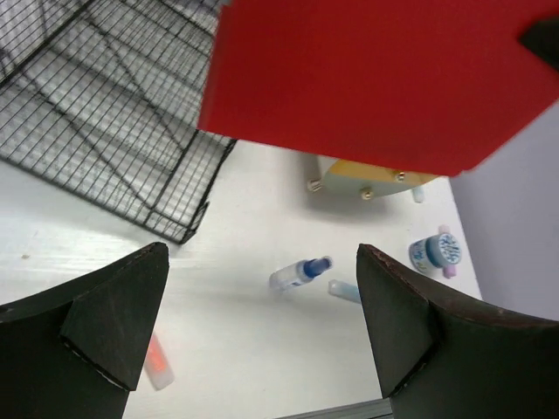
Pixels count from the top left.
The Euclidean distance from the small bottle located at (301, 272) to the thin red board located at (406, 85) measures 28.4 cm.
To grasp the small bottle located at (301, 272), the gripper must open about 2.9 cm.
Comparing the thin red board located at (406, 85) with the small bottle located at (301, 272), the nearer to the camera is the thin red board.
